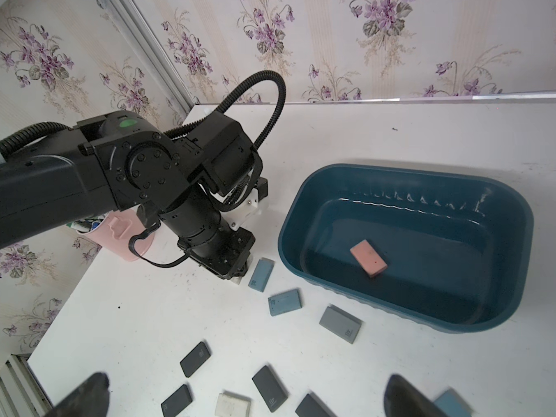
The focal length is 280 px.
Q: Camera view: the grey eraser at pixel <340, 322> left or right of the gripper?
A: right
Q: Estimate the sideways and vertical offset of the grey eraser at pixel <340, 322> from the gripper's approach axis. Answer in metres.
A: 0.124 m to the right and 0.161 m down
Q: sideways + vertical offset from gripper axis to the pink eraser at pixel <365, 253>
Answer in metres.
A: 0.164 m to the right and 0.100 m down
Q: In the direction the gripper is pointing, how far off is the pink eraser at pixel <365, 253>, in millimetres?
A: approximately 258 mm
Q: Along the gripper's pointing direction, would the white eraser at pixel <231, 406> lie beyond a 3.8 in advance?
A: yes
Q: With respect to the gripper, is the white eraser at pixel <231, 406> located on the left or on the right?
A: left
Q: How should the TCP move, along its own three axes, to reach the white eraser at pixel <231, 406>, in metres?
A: 0.014 m to the left, 0.262 m down and 0.166 m forward
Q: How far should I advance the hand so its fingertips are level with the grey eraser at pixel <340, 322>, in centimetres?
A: approximately 20.3 cm
